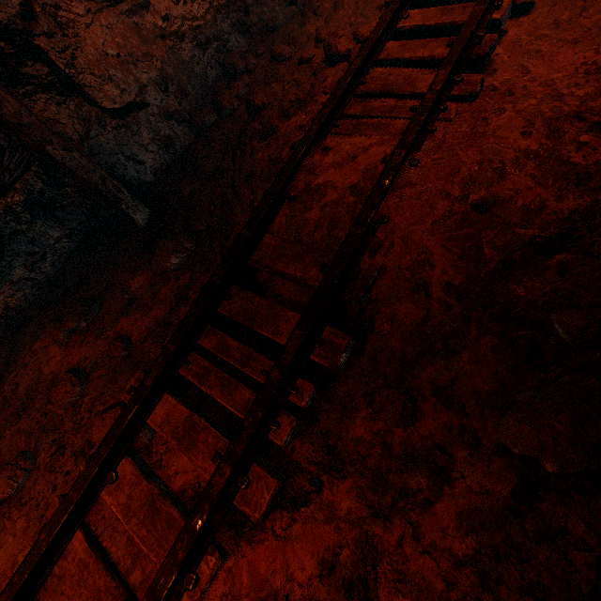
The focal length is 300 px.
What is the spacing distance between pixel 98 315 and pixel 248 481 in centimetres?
206

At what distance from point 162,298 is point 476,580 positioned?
8.25ft

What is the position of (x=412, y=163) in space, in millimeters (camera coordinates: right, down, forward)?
(691, -841, 1851)

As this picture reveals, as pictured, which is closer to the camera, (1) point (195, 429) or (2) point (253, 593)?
(2) point (253, 593)

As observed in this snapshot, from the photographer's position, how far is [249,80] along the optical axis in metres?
3.47

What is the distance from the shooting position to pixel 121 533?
5.18 ft

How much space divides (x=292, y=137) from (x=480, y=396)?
7.40 ft

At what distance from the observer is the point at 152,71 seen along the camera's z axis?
3027 mm

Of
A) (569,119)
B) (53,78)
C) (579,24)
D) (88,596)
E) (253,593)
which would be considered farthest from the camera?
(53,78)

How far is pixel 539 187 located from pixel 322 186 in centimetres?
123

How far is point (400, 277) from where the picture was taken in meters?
1.69

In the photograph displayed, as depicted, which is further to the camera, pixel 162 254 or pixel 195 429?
pixel 162 254

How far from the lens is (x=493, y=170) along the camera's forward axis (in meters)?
1.70

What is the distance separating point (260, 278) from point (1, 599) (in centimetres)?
215

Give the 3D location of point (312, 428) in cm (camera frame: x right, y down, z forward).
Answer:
(6, 69, 163)

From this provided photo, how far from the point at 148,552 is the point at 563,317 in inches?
87.3

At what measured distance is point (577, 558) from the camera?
3.70 feet

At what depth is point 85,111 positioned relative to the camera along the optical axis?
2.72 meters

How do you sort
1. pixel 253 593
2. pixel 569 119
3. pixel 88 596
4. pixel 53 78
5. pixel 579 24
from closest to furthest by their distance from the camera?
1. pixel 253 593
2. pixel 88 596
3. pixel 569 119
4. pixel 579 24
5. pixel 53 78

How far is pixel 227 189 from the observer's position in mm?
2715

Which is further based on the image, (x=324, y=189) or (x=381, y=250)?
(x=324, y=189)

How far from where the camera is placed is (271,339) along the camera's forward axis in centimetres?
182

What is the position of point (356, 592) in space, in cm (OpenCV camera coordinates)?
(22, 117, 121)
